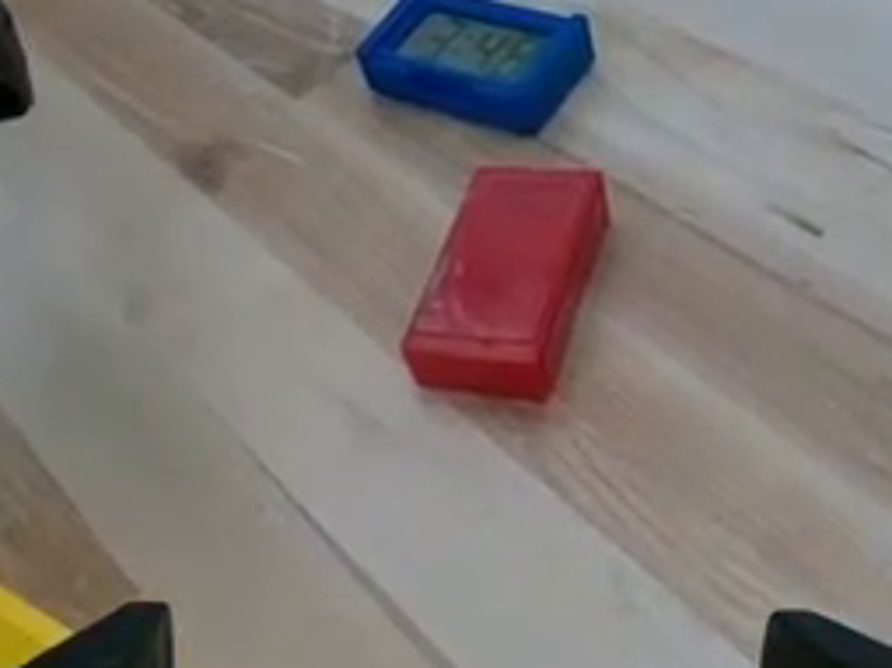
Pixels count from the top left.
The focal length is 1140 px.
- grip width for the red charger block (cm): 3.6
